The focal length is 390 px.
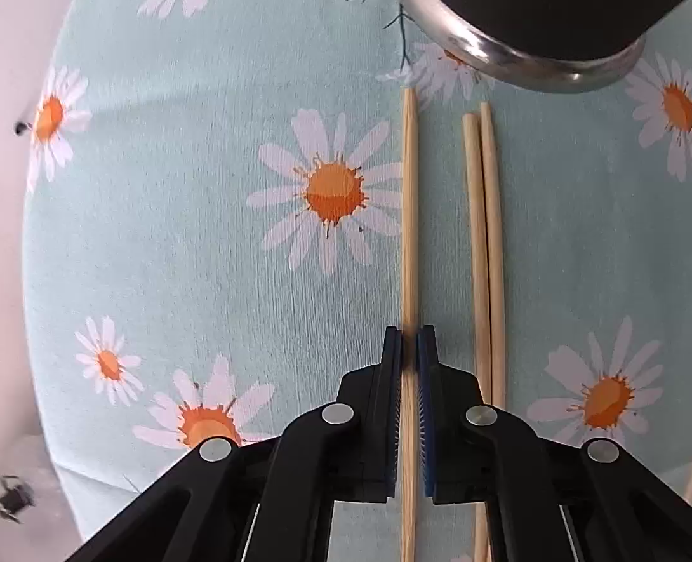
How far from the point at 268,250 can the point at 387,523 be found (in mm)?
116

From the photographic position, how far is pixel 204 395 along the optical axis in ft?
0.457

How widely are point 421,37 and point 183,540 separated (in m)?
0.160

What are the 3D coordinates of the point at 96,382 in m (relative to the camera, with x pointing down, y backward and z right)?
(0.047, -0.144, -0.111)

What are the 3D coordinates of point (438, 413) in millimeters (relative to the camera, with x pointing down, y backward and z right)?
(30, -82, 19)

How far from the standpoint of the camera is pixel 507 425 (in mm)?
74

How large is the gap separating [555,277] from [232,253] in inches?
4.53

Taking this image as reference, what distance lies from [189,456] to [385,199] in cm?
9.7

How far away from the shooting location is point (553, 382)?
5.06 inches

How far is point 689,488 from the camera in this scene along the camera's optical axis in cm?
12.5

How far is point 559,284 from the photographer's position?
0.412ft

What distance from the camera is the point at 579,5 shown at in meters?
0.077

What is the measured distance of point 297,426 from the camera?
80 mm

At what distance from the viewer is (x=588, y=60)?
10.7cm

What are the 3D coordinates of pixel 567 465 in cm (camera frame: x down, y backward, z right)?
(4.0, -6.6, 4.4)

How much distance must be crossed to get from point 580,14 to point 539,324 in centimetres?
10.6

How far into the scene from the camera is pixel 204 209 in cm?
13.4

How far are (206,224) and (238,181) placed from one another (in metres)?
0.019
